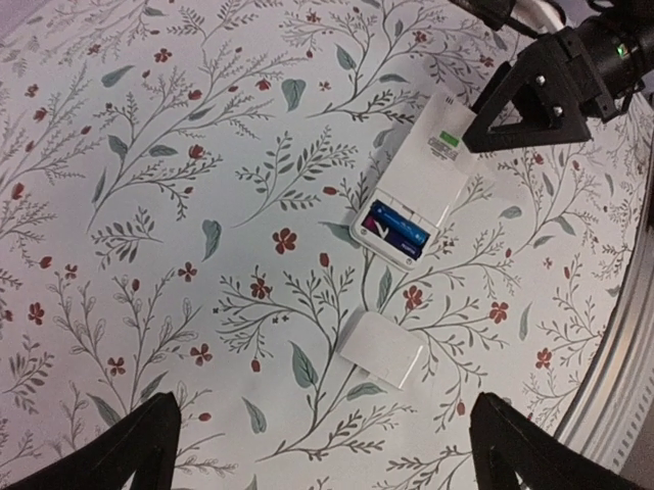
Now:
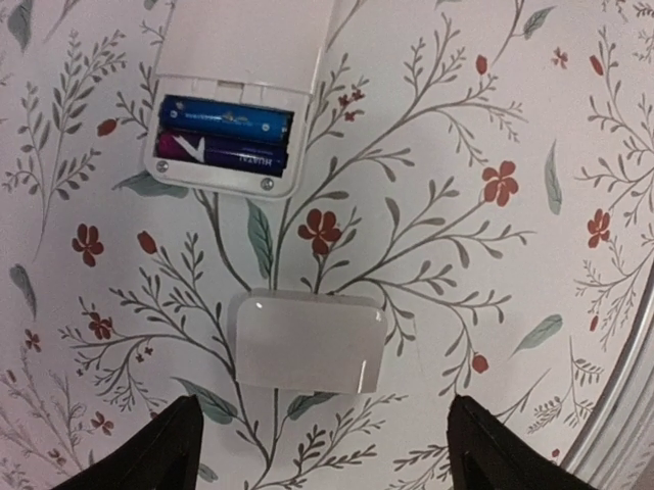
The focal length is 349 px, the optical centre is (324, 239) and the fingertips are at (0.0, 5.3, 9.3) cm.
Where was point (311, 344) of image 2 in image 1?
[391, 348]
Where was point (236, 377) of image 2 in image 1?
[333, 356]
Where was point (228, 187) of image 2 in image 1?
[390, 254]
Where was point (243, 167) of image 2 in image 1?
[401, 249]
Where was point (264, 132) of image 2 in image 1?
[415, 238]
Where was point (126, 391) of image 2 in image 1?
[246, 338]
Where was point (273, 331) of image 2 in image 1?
[376, 332]
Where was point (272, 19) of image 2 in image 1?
[436, 191]
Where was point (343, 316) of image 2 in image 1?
[409, 341]
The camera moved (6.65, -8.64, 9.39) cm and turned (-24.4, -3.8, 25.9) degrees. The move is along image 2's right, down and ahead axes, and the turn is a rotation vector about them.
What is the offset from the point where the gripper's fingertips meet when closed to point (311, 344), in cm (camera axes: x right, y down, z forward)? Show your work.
Match in image 1: (391, 348)
Lens distortion: small
Corrected for the turn = (391, 348) rotated by (24.4, 3.8, -25.9) degrees = (421, 156)
Disparity in y = 156 − 344 = -188 px
Pixels from centre = 156 − 239 = -83 px
Depth = (focal length × move down − pixels from centre × move ahead) ÷ disparity = (349 × (-8.64) − (-83) × 9.39) ÷ (-188) = (-3015.36 − (-779.37)) ÷ (-188) = -2235.99 ÷ (-188) = 11.9 cm
Right of the camera = (x − centre x) × depth ÷ focal length = (311 − 324) × 11.9 ÷ 349 = -0.4 cm
Down from the camera = (y − centre y) × depth ÷ focal length = (344 − 239) × 11.9 ÷ 349 = 3.6 cm
Offset = (right, down, depth) − fingertips = (-0.4, 3.6, 11.9) − (0.0, 5.3, 9.3) = (-0.4, -1.7, 2.6) cm
If I closed now, would that point be between the fingertips? no
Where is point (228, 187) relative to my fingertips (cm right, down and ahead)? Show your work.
Match in image 1: (390, 254)
Lens distortion: small
Corrected for the turn = (390, 254) rotated by (24.4, 3.8, -25.9) degrees = (385, 62)
Disparity in x = 385 − 228 = 157 px
Pixels from centre = 385 − 324 = 61 px
Depth = (focal length × move right − pixels from centre × move ahead) ÷ disparity = (349 × 6.65 − 61 × 9.39) ÷ 157 = (2320.85 − 572.79) ÷ 157 = 1748.06 ÷ 157 = 11.1 cm
Right of the camera = (x − centre x) × depth ÷ focal length = (228 − 324) × 11.1 ÷ 349 = -3.1 cm
Down from the camera = (y − centre y) × depth ÷ focal length = (187 − 239) × 11.1 ÷ 349 = -1.7 cm
Offset = (right, down, depth) − fingertips = (-3.1, -1.7, 11.1) − (0.0, 5.3, 9.3) = (-3.1, -7.0, 1.8) cm
If I closed now, would that point be between the fingertips? no
